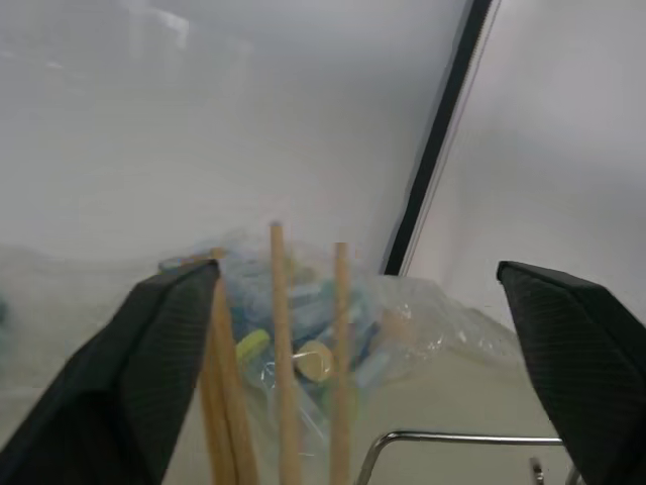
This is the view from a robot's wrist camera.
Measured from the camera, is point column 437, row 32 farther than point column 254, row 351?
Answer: yes
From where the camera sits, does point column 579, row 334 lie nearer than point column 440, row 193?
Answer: yes
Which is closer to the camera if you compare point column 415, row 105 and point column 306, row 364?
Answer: point column 306, row 364
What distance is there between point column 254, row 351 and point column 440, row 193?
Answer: 75.9 centimetres
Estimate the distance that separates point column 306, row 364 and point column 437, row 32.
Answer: 77.4 centimetres
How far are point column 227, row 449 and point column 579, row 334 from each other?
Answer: 12.2 centimetres
